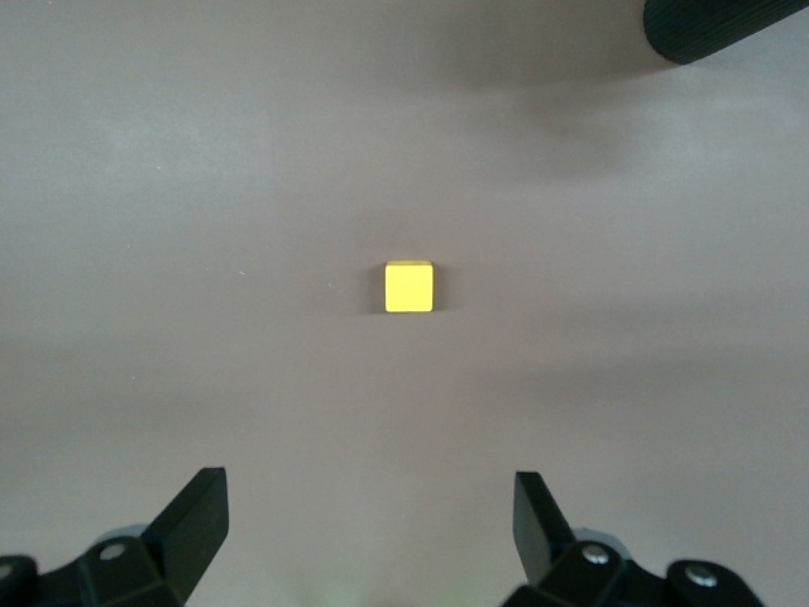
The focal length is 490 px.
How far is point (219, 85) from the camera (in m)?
0.52
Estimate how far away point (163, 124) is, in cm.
52.5
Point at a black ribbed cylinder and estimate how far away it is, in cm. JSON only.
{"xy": [687, 30], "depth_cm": 44.8}
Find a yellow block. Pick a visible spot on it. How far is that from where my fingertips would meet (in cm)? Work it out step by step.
Where the fingertips would meet: pixel (375, 483), depth ≈ 16.4 cm
Yellow block: pixel (408, 278), depth ≈ 51.6 cm
Forward = object depth - fingertip depth = 51.6 - 16.4 = 35.2 cm
Right of the fingertips ≈ 1.2 cm
Down from the fingertips ≈ -8.8 cm
Straight-line distance = √(forward² + right² + down²) = √(35.2² + 1.2² + (-8.8)²) = 36.3 cm
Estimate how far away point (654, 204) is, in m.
0.55
